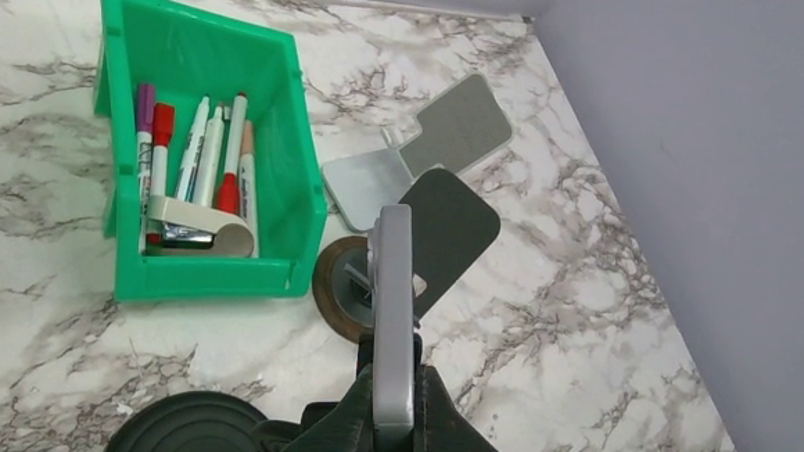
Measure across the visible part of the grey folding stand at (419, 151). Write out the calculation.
Physical span: about 15.3 cm
Edge pixels: (336, 203), (496, 104)
Span in the image = sqrt((496 - 336)^2 + (203 - 104)^2) = 188 px
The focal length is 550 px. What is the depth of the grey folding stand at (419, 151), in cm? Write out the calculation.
Distance from the camera = focal length * physical span / span in the image = 550 * 15.3 / 188 = 44.8 cm
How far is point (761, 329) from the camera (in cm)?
68.4
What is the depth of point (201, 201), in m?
0.375
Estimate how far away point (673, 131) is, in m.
0.695
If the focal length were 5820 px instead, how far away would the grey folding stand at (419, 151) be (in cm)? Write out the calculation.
Distance from the camera = focal length * physical span / span in the image = 5820 * 15.3 / 188 = 473.6 cm
